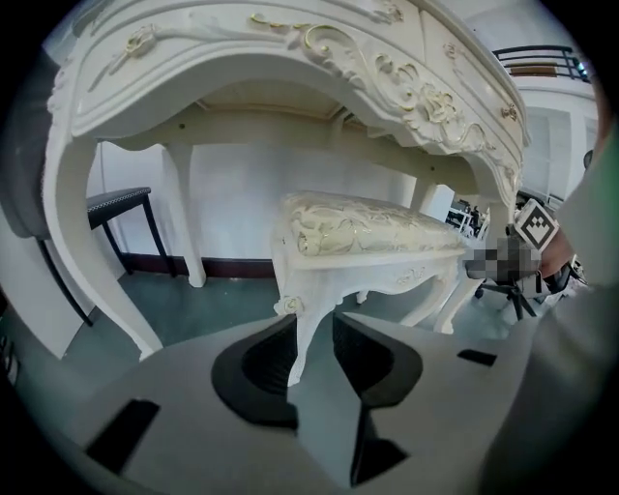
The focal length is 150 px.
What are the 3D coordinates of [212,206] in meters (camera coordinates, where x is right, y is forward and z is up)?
(-0.344, 0.451, 0.139)

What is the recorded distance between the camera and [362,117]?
4.28 inches

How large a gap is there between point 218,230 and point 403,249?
571mm

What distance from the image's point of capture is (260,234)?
0.541 m

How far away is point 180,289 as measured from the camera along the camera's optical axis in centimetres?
46.8

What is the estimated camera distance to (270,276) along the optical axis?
622mm

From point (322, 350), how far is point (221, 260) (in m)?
0.501

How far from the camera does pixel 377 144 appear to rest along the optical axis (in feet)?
1.236

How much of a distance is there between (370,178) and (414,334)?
23.09 inches

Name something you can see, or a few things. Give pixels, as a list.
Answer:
- dark-legged seat (116,203)
- stool (368,227)
- ornate white table (289,48)

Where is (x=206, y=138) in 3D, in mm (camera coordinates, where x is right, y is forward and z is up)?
(-272, 285, 282)

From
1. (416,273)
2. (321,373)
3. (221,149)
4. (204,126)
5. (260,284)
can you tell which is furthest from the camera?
(260,284)

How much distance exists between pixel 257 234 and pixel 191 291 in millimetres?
359

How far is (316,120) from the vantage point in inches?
12.08

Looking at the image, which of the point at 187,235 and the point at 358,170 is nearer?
the point at 187,235

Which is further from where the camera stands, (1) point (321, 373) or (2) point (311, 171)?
(2) point (311, 171)

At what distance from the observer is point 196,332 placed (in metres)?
0.352

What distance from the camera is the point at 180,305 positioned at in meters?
0.411
